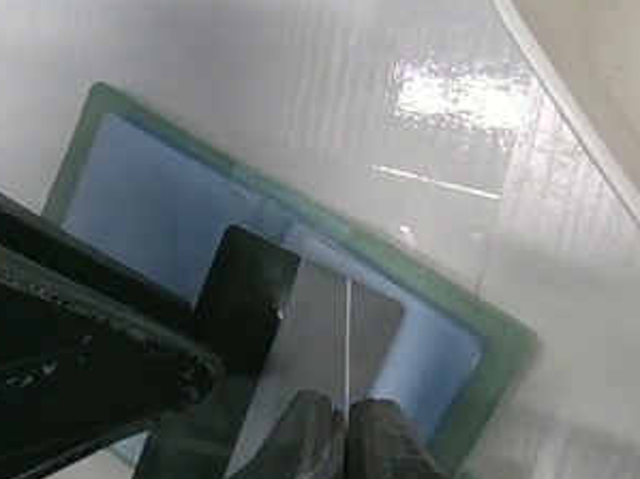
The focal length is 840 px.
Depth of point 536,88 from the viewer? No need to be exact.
8 in
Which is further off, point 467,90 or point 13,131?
point 13,131
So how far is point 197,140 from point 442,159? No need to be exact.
3 in
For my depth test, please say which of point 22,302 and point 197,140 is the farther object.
point 197,140
